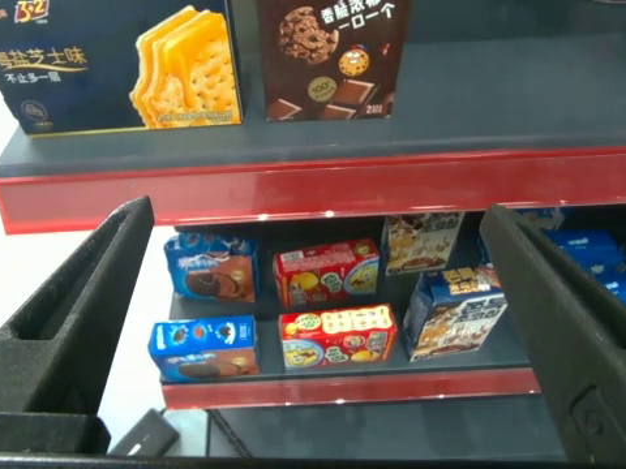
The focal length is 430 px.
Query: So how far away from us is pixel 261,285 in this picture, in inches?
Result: The depth is 25.0 inches.
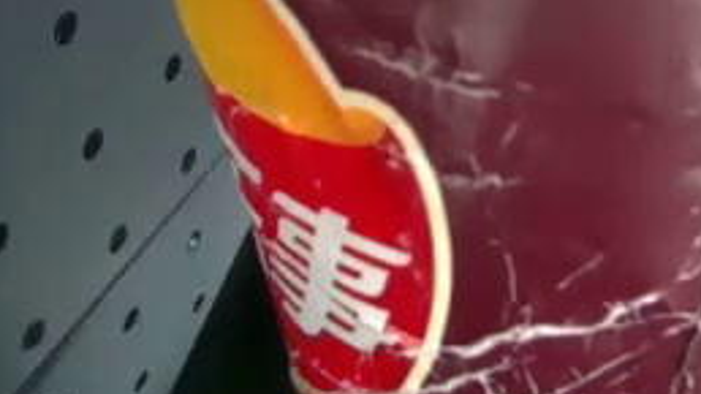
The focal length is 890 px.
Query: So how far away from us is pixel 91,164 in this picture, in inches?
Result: The depth is 6.3 inches.
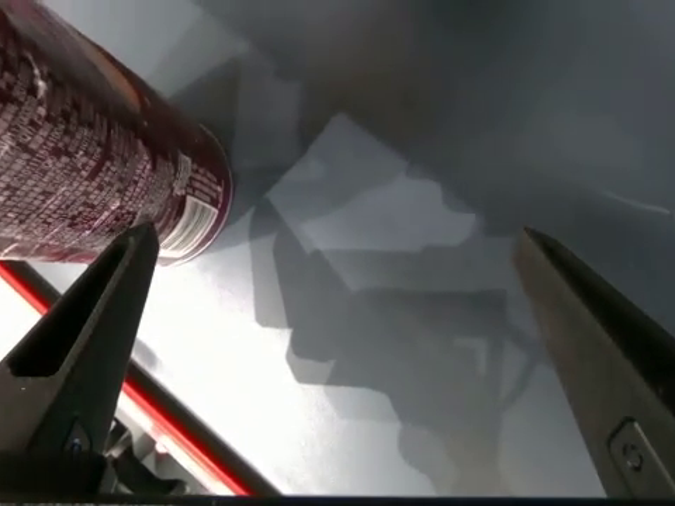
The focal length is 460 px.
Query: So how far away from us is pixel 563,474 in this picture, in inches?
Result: The depth is 7.4 inches.
